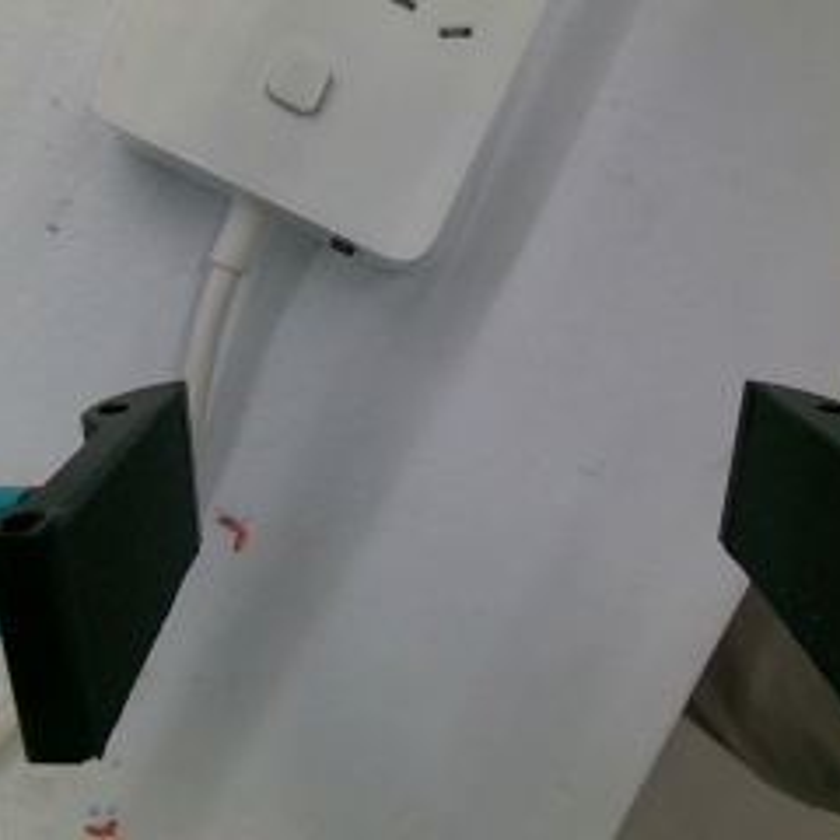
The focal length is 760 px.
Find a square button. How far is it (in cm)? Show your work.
Pixel: (299, 85)
Opposite edges: (271, 66), (325, 93)
Apparent span = √((325 - 271)² + (93 - 66)²) = 60 px
Real span ≈ 1.3 cm
Distance = focal length · real span / apparent span = 760 · 1.3 / 60 = 16.5 cm
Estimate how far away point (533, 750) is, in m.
0.228
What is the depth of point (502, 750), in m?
0.227
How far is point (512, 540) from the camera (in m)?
0.219
